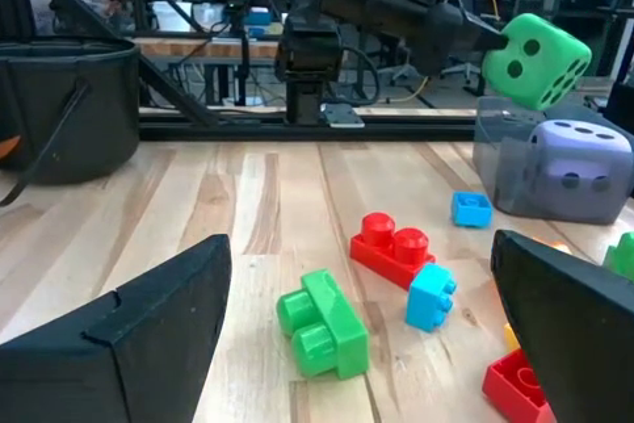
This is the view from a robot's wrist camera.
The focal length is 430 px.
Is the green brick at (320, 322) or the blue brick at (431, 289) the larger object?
The green brick.
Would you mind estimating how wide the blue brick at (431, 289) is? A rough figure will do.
1 inch.
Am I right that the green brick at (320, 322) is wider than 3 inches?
No.
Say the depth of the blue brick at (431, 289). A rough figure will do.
11 inches.
